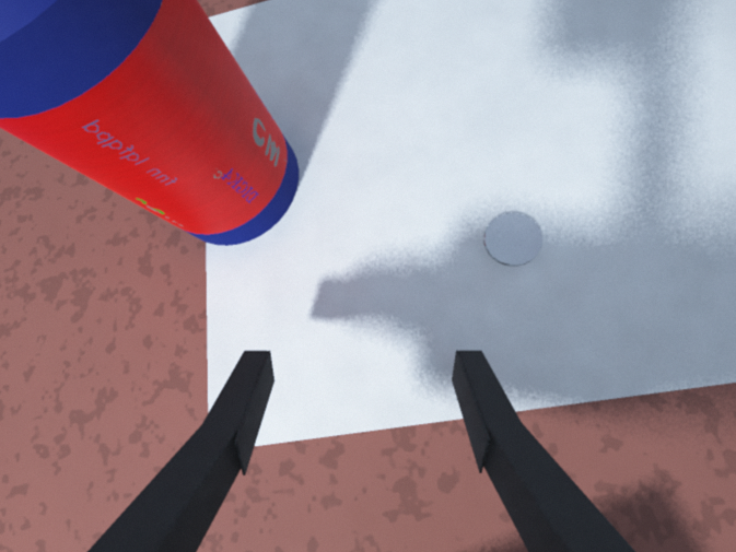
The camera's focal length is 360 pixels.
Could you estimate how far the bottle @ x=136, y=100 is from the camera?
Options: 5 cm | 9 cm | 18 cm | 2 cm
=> 9 cm
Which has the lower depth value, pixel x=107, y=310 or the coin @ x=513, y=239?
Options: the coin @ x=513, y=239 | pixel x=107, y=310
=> the coin @ x=513, y=239
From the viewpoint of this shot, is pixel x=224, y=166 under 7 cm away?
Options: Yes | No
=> No
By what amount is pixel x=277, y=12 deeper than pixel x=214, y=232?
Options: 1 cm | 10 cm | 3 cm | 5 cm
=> 5 cm
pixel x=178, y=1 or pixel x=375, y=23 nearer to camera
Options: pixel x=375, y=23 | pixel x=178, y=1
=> pixel x=178, y=1
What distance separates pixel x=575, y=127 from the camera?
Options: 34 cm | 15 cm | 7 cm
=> 15 cm
